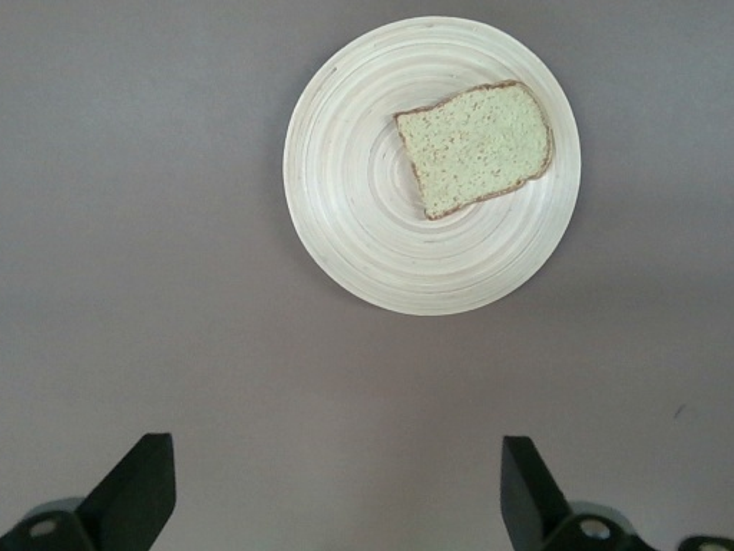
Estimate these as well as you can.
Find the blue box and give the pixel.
not in frame

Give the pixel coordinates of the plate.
369,217

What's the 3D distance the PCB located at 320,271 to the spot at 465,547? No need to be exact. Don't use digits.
not found

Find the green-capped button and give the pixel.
no green-capped button in view

